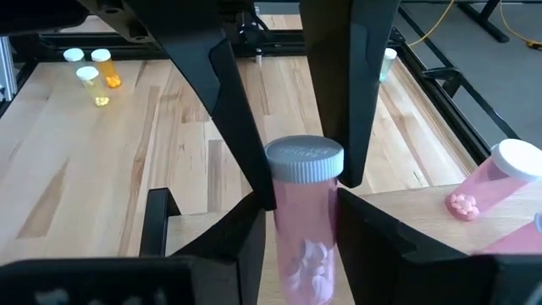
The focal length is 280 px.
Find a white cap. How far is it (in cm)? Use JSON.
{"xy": [306, 157], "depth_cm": 8.8}
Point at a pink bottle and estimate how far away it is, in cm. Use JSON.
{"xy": [511, 169], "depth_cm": 14.9}
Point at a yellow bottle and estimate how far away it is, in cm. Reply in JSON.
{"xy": [100, 55], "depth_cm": 43.8}
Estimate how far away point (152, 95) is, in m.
0.471
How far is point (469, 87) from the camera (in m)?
2.004
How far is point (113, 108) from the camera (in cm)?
44.7
